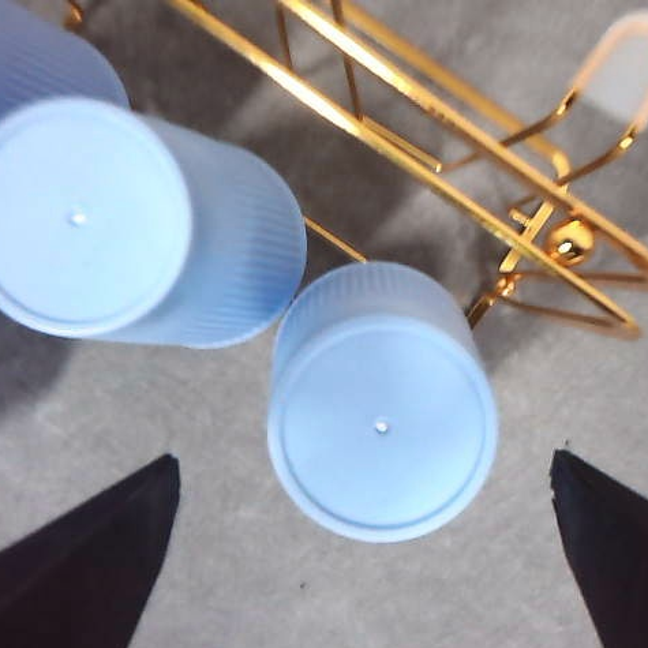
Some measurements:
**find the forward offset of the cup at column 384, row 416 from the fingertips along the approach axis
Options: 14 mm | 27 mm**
27 mm

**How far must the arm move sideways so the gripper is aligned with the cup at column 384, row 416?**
right: 4 mm

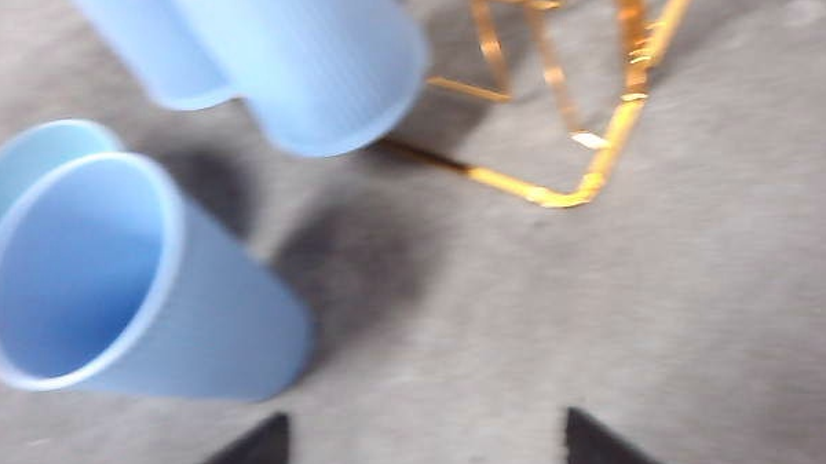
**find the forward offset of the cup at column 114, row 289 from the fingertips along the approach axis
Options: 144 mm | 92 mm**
144 mm

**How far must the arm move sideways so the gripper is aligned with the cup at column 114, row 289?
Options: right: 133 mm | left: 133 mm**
left: 133 mm

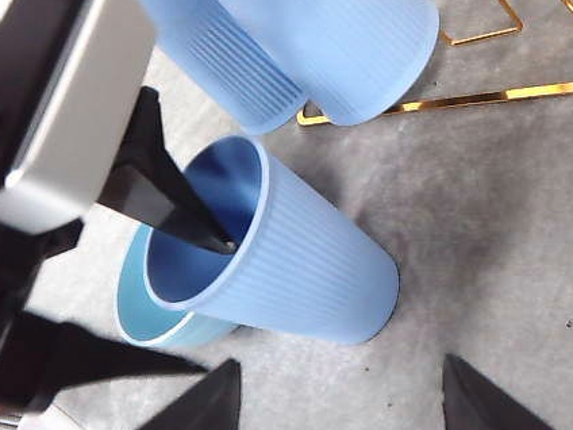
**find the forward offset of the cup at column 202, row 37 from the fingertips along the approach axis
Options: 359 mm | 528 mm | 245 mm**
245 mm

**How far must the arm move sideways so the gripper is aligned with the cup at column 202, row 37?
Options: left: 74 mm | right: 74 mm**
left: 74 mm

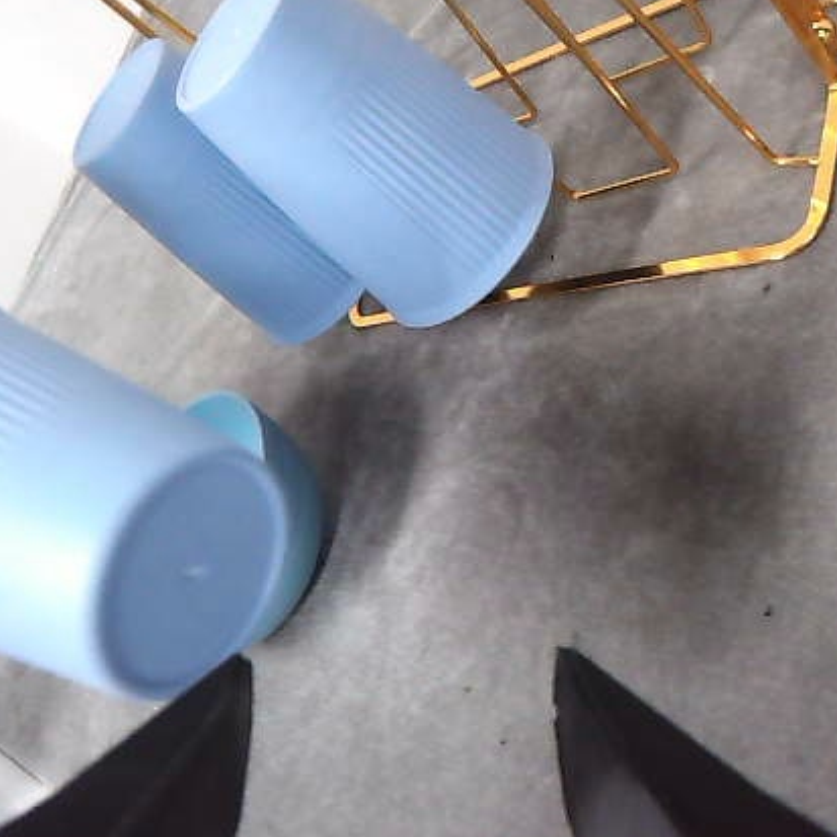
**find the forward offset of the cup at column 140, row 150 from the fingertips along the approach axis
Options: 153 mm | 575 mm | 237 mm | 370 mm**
237 mm

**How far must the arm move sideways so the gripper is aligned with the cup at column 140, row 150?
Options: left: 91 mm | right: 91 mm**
left: 91 mm

